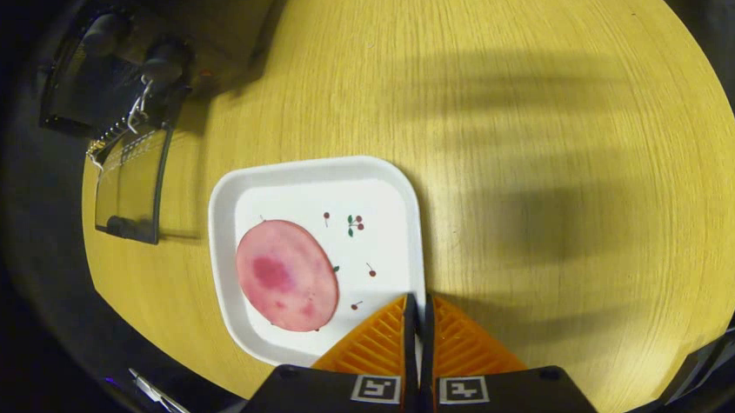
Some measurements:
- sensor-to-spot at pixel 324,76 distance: 0.182 meters
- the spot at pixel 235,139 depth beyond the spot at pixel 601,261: 0.101 meters
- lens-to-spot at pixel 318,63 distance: 0.186 meters
